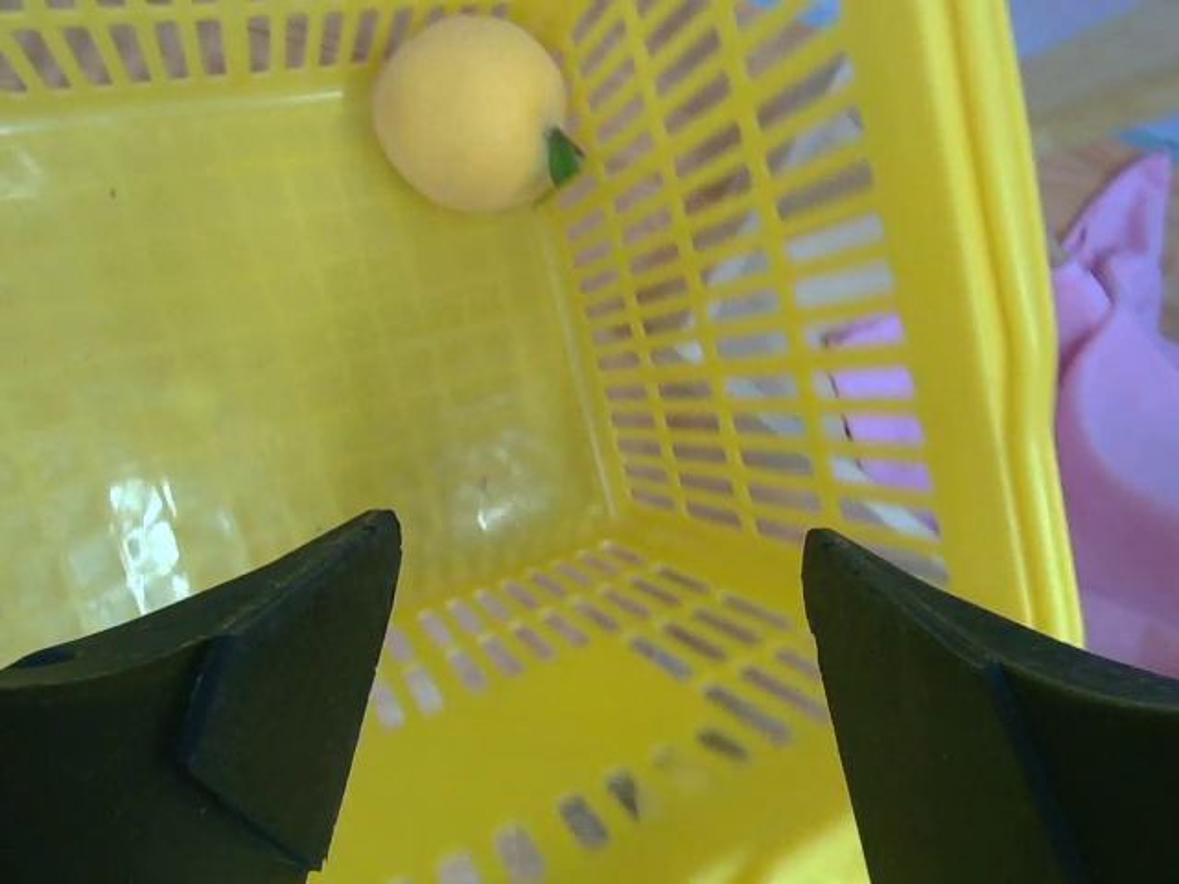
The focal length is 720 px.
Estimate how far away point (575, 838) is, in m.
0.18
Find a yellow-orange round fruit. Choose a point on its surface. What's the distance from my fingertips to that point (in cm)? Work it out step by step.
Where the fingertips would meet: pixel (597, 538), depth ≈ 14.9 cm
Yellow-orange round fruit: pixel (468, 100), depth ≈ 29.2 cm
Forward = object depth - fingertip depth = 29.2 - 14.9 = 14.3 cm
Right of the fingertips ≈ -5.3 cm
Down from the fingertips ≈ -16.0 cm
Distance = √(forward² + right² + down²) = √(14.3² + (-5.3)² + (-16.0)²) = 22.1 cm
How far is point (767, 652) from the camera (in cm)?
25.1
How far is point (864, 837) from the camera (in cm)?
11.2
